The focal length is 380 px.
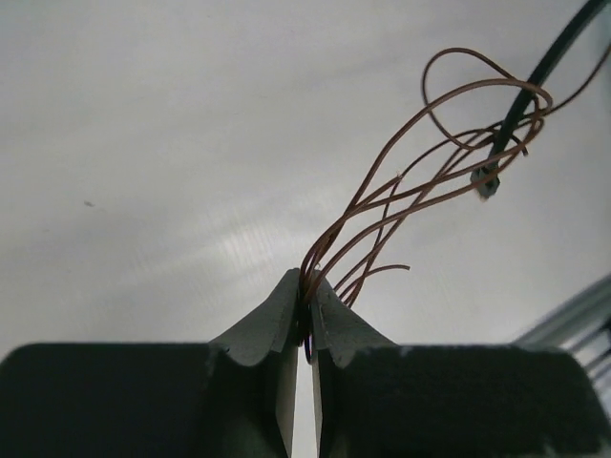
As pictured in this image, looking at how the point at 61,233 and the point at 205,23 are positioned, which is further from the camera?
the point at 205,23

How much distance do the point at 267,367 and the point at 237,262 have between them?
0.271 m

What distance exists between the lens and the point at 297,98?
32.7 cm

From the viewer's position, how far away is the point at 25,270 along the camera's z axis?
0.263 meters

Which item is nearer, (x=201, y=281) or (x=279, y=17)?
(x=201, y=281)

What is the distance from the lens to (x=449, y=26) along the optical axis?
0.380 meters

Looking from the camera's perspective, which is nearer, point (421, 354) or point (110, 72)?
point (421, 354)

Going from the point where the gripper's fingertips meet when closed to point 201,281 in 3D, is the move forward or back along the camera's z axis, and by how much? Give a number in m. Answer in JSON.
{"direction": "forward", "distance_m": 0.148}

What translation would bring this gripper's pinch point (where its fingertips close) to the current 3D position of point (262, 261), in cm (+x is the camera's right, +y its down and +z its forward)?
(-2.6, 0.2, 16.3)

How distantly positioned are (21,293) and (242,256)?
0.157m

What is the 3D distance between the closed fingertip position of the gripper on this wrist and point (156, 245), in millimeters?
175

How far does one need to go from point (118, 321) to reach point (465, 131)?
37.1 centimetres

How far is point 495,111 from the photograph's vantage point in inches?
15.49

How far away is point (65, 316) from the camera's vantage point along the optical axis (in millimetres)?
269

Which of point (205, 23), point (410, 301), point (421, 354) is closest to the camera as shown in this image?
point (421, 354)

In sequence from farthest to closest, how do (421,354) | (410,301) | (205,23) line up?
(410,301)
(205,23)
(421,354)

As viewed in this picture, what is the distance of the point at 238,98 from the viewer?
31.1 centimetres

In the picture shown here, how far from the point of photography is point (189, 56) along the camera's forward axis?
301 mm

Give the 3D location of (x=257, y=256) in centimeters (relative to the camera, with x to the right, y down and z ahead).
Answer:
(-3.2, 1.5, 31.1)

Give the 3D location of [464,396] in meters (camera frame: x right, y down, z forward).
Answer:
(0.014, 0.013, 0.029)

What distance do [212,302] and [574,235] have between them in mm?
422

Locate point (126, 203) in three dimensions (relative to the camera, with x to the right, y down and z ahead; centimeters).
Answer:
(-12.8, -2.7, 28.3)

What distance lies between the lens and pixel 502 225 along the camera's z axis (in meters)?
0.391

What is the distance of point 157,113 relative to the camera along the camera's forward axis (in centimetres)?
29.2

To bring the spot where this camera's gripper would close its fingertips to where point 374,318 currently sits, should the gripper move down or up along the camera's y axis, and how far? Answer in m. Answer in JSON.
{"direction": "down", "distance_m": 0.057}

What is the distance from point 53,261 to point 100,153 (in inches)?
3.40

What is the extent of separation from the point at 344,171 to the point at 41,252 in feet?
0.810
